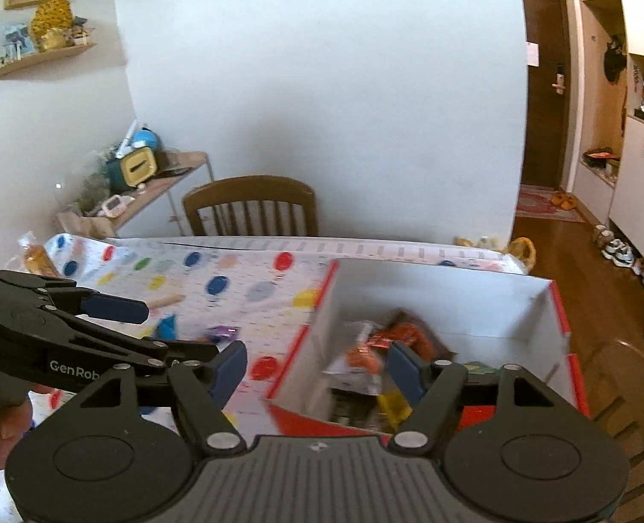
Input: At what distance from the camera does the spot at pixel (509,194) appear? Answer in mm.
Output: It's 1079 millimetres away.
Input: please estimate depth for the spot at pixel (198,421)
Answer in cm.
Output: The camera is 6.0 centimetres from the spot at pixel (198,421).
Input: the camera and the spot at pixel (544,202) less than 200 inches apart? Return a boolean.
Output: True
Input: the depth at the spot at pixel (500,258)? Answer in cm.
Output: Roughly 51.3 centimetres.
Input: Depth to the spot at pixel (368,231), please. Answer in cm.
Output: Estimated at 131.9 centimetres.
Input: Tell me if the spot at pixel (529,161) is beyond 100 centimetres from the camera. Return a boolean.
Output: True
